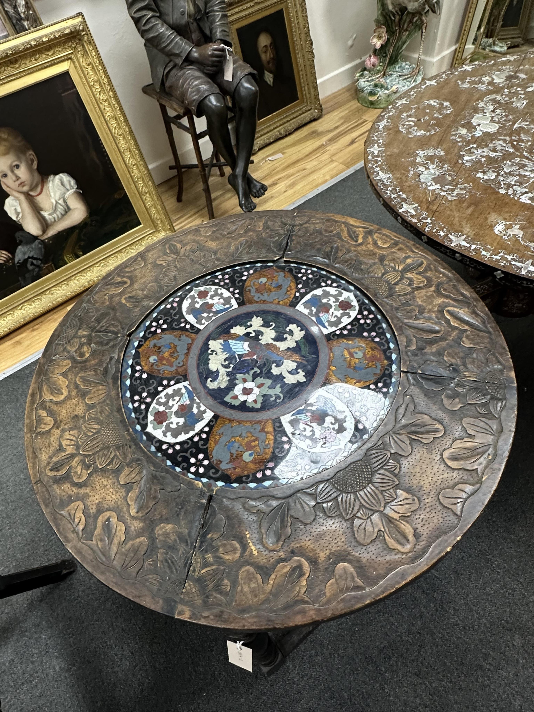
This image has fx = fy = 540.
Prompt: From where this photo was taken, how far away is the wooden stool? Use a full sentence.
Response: From the lens, the wooden stool is about 1.8 metres away.

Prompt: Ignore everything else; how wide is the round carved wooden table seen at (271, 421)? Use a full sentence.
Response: The width across the round carved wooden table seen at (271, 421) works out to 0.8 metres.

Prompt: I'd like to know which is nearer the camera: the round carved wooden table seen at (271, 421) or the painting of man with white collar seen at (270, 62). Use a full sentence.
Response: The round carved wooden table seen at (271, 421) and the painting of man with white collar seen at (270, 62) differ in depth, and the closer of them is the round carved wooden table.

